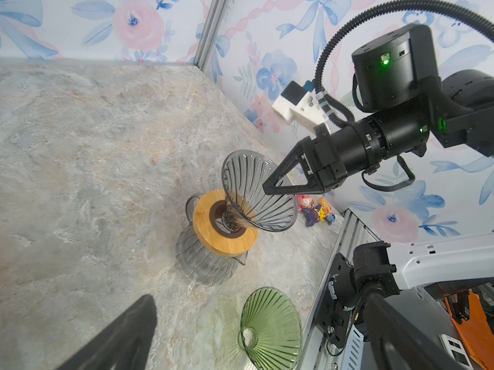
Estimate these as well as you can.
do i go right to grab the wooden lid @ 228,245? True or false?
False

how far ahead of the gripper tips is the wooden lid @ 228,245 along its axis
167 millimeters

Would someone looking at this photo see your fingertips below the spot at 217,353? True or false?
False

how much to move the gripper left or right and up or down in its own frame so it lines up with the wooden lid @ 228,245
Left 45 millimeters / down 119 millimeters

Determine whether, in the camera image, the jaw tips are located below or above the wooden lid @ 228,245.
Below

